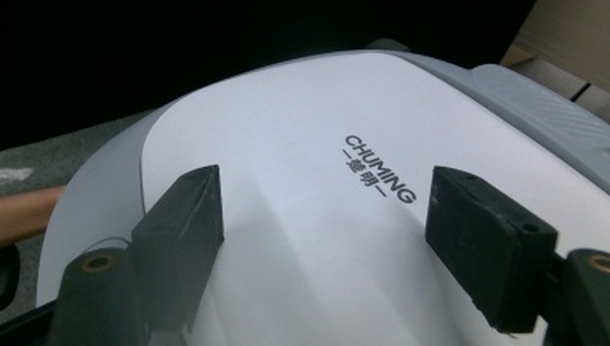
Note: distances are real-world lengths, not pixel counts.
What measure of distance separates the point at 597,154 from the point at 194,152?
0.17 meters

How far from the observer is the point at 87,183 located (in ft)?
0.45

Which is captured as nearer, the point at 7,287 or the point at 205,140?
the point at 205,140

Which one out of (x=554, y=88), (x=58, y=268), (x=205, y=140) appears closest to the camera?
(x=58, y=268)

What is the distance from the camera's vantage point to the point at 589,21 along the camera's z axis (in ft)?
4.23

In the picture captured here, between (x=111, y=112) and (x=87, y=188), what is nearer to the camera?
(x=87, y=188)

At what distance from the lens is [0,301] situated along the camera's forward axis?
1.050ft

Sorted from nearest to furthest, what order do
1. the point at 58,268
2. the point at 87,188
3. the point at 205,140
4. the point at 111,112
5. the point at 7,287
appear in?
the point at 58,268 → the point at 87,188 → the point at 205,140 → the point at 7,287 → the point at 111,112

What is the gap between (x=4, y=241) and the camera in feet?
1.08

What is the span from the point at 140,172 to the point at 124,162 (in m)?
0.01

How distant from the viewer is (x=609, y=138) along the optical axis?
0.15 meters

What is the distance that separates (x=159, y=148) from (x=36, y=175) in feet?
5.17

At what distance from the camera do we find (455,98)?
0.17 metres

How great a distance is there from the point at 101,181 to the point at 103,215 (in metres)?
0.02

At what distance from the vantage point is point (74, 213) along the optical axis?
0.13 meters

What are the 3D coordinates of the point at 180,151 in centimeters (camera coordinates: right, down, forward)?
(-5.5, -1.0, 15.2)

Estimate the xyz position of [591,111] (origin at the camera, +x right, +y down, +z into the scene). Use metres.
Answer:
(1.289, -0.278, 1.595)

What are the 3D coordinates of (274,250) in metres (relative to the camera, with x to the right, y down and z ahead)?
(-0.011, 0.028, 0.127)

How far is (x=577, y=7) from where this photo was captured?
51.31 inches

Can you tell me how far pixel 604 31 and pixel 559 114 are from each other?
5.051ft

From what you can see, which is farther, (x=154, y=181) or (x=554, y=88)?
(x=554, y=88)

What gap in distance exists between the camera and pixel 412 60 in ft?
0.63

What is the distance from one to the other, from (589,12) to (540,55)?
0.747 ft
